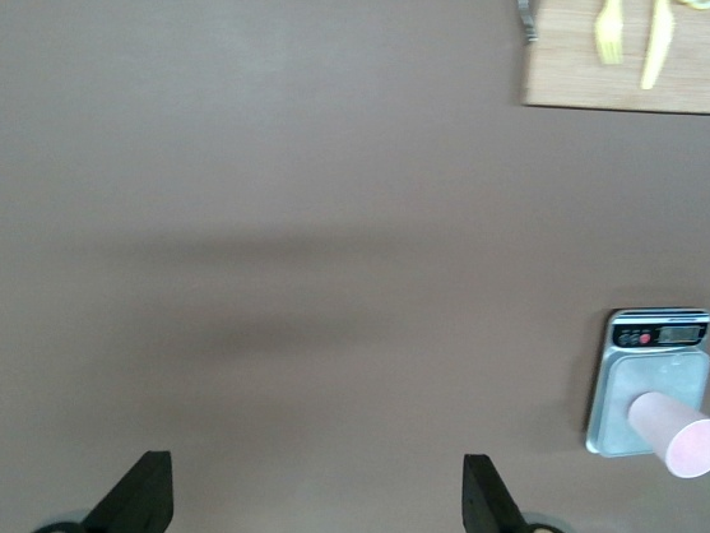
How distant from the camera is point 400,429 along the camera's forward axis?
61.3 cm

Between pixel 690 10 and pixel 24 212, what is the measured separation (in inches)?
28.14

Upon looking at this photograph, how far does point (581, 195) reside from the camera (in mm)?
575

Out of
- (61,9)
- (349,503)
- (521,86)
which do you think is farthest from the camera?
(349,503)

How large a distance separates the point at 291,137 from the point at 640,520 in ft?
2.460

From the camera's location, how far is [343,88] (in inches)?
19.60

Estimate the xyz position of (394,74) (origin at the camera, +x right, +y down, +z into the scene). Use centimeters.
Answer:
(4.0, -19.4, 50.3)

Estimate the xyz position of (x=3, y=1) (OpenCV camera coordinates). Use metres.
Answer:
(-0.305, -0.229, 0.429)

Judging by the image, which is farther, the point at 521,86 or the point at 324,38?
the point at 521,86

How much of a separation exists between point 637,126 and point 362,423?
1.551 feet

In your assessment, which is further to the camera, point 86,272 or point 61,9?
point 86,272

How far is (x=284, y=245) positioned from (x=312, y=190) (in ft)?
0.214

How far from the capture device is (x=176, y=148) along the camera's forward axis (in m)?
0.484

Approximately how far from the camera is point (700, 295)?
2.106 feet

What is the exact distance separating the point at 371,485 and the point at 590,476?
0.319 metres

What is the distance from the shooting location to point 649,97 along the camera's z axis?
0.553 m

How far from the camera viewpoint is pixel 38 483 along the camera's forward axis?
54.7 centimetres

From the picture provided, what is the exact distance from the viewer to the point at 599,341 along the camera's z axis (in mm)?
633

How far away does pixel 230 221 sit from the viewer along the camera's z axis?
51.1 centimetres

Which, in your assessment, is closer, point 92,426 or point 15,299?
point 15,299

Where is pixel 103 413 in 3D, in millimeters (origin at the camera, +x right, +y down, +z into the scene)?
(-279, 164, 540)

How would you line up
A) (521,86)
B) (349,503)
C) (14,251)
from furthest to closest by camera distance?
(349,503)
(521,86)
(14,251)

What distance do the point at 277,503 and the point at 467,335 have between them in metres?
0.316
